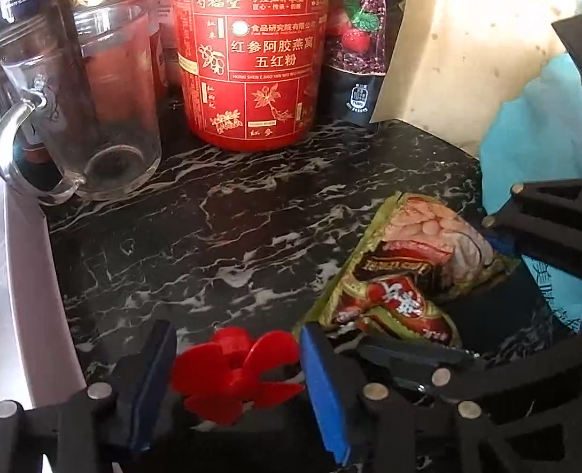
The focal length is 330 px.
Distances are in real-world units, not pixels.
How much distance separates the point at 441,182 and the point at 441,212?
0.112 m

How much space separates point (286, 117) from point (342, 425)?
187 millimetres

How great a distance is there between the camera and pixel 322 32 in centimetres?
18.3

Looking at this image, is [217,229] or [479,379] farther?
[217,229]

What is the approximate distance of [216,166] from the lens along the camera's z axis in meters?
0.218

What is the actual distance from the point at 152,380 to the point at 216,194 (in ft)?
0.460

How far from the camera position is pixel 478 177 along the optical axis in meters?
0.249

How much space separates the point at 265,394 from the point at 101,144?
0.156m

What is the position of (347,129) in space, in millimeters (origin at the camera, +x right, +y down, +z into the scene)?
(49, -89, 263)

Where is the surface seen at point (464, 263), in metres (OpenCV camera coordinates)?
(0.075, 0.011, 0.128)

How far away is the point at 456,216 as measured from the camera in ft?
0.458

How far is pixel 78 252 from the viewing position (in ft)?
0.536

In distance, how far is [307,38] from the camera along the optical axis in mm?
171

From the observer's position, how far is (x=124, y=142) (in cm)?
16.9

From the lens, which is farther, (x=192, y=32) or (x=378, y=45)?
(x=378, y=45)

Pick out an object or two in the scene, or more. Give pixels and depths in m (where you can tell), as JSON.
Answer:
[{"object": "glossy red tub", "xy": [249, 40], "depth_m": 0.159}, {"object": "black marble-look table", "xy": [228, 216], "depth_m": 0.192}, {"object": "white box", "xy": [25, 270], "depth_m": 0.107}, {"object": "empty glass mug", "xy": [89, 109]}]

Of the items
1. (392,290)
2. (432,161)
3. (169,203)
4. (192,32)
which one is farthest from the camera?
(432,161)

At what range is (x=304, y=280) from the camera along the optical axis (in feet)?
0.564
